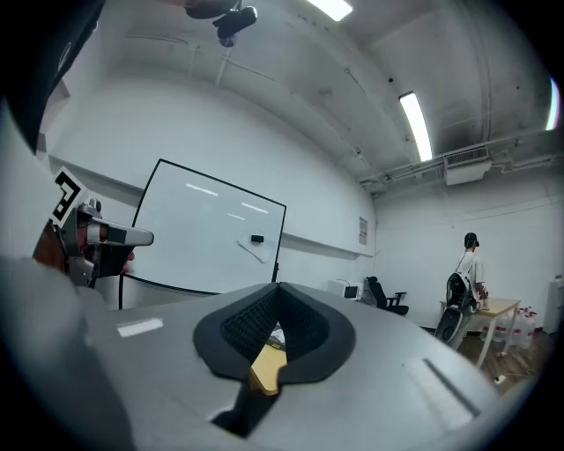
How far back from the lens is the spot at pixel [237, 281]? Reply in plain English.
39.4 inches.
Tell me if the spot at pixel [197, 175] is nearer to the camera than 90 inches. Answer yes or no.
yes
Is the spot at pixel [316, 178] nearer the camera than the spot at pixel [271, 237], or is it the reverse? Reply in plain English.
The spot at pixel [271, 237] is closer to the camera.
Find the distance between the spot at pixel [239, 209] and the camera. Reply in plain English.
I'd say 42.6 inches.
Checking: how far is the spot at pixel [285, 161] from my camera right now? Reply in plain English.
Looks like 64.4 inches.
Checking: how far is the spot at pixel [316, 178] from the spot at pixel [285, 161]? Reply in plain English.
Somewhere around 23.2 inches.
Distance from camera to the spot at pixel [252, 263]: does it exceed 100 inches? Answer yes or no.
no
